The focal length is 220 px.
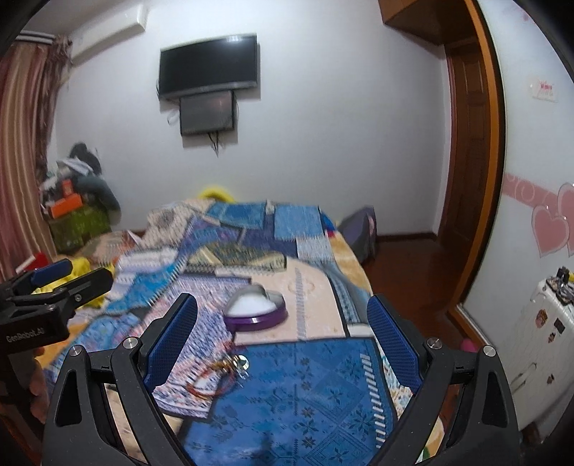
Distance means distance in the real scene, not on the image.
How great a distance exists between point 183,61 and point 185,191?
1.008 metres

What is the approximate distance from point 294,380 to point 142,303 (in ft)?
1.001

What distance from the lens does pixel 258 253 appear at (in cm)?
56.0

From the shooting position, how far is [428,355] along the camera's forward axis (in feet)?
0.208

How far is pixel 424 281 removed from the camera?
4.417 ft

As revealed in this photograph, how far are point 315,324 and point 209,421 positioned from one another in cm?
20.4

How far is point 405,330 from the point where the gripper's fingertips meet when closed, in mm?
74

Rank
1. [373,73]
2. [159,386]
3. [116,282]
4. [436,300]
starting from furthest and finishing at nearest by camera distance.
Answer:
[373,73], [436,300], [116,282], [159,386]

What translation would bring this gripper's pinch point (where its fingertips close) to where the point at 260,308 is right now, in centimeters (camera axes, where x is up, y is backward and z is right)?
(-7.8, -21.7, -3.2)

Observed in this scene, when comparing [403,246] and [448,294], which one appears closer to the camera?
[448,294]

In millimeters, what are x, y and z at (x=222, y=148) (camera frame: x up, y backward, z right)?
(633, -1452, -407)

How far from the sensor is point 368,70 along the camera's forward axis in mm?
1242

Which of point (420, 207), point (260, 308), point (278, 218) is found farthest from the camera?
point (420, 207)

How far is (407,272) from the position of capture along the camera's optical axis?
1.471 metres

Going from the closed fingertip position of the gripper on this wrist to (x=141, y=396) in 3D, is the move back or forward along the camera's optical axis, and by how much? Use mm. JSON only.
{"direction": "back", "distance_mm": 85}

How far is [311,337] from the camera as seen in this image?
11.33 inches

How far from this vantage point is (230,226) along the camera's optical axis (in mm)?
884

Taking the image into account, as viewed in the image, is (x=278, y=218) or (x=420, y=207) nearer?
(x=278, y=218)

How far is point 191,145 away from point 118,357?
1641 mm

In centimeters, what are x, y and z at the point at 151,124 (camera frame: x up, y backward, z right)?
(85.0, -130.9, -96.7)

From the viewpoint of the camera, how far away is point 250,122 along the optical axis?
1392mm

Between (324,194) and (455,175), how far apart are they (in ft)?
4.103

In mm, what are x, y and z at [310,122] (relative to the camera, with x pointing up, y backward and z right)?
(814, -1418, 219)

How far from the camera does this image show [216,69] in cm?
114.5

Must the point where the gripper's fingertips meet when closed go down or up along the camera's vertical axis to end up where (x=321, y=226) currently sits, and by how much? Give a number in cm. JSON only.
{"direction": "up", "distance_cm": 7.9}

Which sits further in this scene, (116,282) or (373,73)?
(373,73)

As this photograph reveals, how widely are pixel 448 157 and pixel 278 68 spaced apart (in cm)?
165.1
